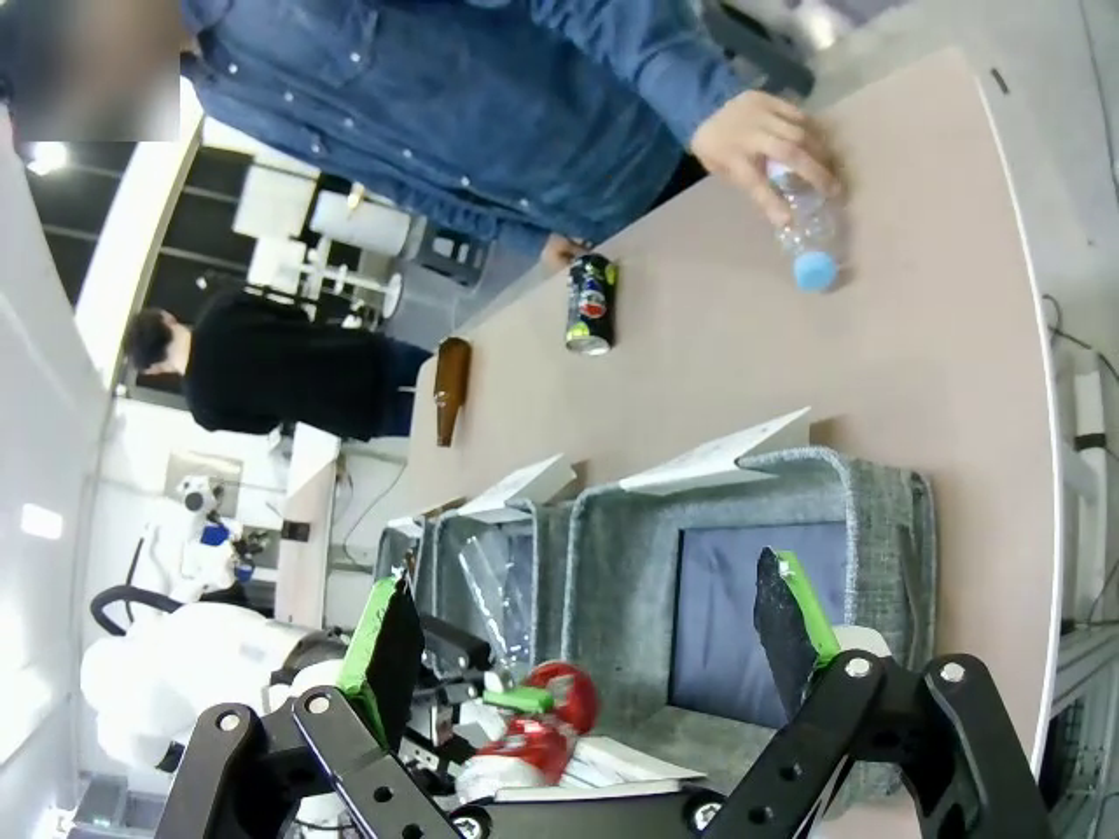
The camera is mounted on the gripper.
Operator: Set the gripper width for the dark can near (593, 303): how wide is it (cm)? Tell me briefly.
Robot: 5.6 cm or so.
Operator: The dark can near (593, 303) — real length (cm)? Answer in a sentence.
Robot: It's about 11.8 cm long.
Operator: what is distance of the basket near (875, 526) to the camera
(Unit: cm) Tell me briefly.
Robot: Around 31.6 cm.
